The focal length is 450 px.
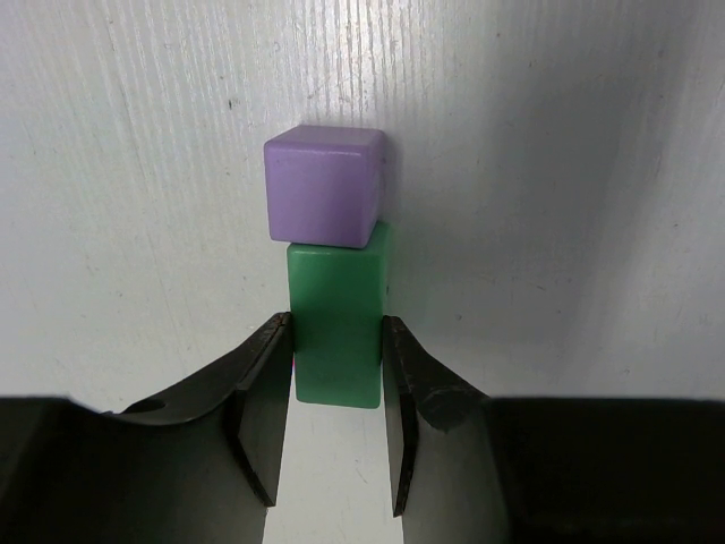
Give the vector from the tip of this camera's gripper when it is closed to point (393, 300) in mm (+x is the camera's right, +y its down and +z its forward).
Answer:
(20, -7, 20)

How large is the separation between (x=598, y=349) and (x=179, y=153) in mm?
168

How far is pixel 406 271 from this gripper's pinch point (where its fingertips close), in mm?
34

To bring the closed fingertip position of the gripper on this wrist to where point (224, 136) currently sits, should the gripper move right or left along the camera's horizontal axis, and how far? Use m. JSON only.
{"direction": "left", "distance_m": 0.039}

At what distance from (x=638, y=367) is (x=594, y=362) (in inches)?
0.60

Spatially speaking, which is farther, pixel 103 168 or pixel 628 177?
pixel 103 168

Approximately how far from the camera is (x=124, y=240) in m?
0.182

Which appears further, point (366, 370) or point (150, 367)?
point (150, 367)

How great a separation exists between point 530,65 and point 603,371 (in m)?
0.112

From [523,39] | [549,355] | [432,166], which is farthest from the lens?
[549,355]

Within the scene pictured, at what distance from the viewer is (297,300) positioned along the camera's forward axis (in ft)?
0.458

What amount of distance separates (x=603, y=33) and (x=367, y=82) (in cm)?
6.6

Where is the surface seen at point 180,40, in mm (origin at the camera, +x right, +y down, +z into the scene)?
(-56, -76, 142)

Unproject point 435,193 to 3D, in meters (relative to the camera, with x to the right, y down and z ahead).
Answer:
(0.027, -0.028, 0.148)

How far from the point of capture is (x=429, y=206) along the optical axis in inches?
5.93

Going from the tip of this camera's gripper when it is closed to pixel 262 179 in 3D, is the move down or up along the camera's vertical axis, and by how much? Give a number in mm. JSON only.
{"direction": "up", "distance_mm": 51}

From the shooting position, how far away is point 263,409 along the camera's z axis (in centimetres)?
10.2

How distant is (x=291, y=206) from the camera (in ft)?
0.418

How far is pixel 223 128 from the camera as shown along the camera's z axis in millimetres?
153

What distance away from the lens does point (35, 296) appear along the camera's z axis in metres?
0.207

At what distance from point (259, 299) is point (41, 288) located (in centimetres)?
10.9

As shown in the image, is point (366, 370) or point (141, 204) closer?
point (366, 370)

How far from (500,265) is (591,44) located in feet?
0.231

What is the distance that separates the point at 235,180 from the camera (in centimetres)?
16.0

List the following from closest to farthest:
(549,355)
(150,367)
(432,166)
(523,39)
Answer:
(523,39), (432,166), (549,355), (150,367)

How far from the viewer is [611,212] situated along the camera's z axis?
0.139 m

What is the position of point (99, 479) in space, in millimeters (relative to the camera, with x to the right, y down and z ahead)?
(-26, 20, 44)
